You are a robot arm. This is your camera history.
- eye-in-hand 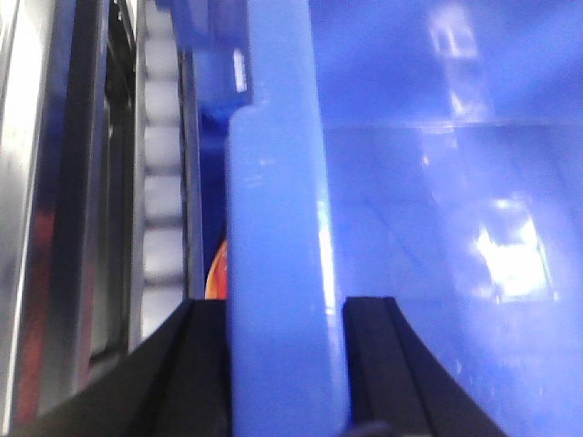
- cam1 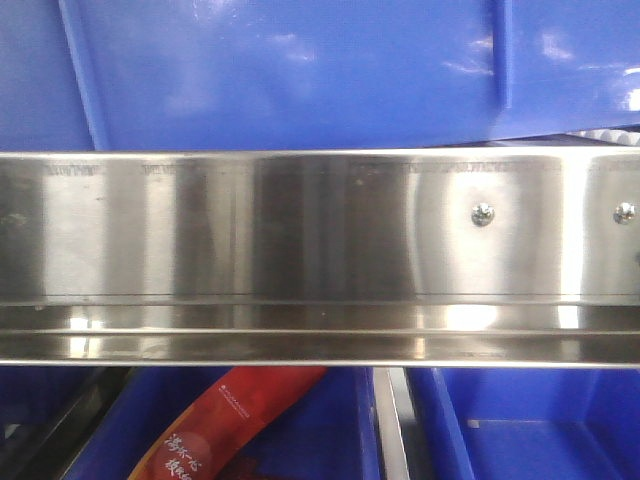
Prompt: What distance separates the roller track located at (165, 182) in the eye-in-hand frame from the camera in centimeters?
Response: 28.4

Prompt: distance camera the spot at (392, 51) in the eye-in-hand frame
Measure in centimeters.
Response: 23.6

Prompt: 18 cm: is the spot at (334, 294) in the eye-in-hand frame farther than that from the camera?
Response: No.

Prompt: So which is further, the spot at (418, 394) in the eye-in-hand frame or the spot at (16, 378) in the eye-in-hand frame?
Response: spot at (16, 378) in the eye-in-hand frame

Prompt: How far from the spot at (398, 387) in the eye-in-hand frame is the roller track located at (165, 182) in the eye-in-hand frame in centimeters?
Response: 23.2

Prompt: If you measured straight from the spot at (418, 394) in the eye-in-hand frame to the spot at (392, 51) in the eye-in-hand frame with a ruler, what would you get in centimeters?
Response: 19.8

